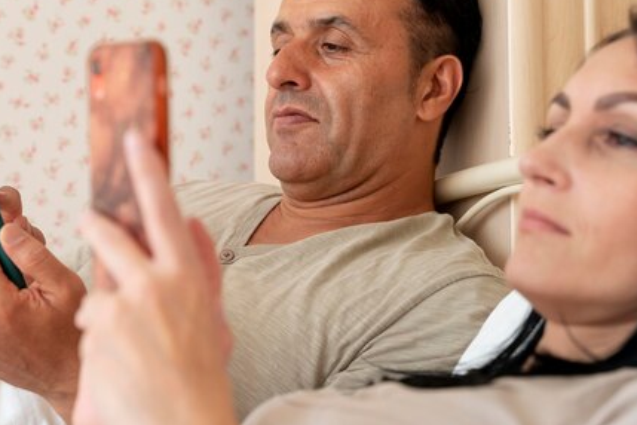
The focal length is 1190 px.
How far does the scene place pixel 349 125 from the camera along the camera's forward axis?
64.2 inches

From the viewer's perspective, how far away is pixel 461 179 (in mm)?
1618

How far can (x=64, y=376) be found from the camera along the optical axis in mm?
1193

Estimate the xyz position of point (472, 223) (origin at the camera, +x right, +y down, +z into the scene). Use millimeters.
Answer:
(210, 15, 1617)

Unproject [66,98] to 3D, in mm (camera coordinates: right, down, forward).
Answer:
(-524, -236, 2451)

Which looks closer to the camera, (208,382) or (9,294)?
(208,382)

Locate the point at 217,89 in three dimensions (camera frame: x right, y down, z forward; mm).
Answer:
(-219, -266, 2564)

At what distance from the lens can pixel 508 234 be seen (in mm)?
1534

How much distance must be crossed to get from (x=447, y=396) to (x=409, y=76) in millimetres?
886

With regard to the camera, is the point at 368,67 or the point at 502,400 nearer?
the point at 502,400

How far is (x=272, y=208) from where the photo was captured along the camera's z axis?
1.74 m

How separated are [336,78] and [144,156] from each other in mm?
1022

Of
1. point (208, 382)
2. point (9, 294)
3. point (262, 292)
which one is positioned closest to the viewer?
point (208, 382)

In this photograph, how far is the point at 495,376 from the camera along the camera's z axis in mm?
891

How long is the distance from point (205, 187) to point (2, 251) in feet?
2.17

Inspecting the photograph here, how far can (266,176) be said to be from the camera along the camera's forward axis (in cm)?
239

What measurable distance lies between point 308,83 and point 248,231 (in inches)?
8.7

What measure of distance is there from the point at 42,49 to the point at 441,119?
1082 millimetres

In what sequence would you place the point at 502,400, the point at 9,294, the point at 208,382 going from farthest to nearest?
the point at 9,294
the point at 502,400
the point at 208,382

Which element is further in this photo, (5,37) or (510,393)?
(5,37)

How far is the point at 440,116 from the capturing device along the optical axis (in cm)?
167

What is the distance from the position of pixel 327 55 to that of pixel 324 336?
473mm

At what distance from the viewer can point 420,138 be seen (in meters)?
1.67
